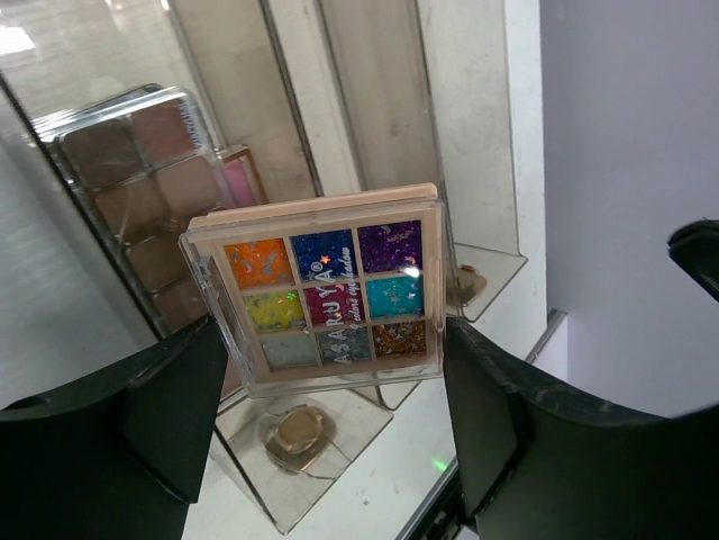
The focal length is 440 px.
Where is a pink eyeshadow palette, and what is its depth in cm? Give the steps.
Location: (322, 289)
Edges: (210, 308), (443, 278)
Size in the image = √((443 - 210)² + (308 - 278)²) = 235 px
Physical size ≈ 7.0 cm
Depth = focal length × physical size / size in the image = 440 × 7.0 / 235 = 13.1 cm
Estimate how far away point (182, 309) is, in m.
0.175
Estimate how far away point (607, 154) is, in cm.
46.5
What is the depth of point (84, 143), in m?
0.137
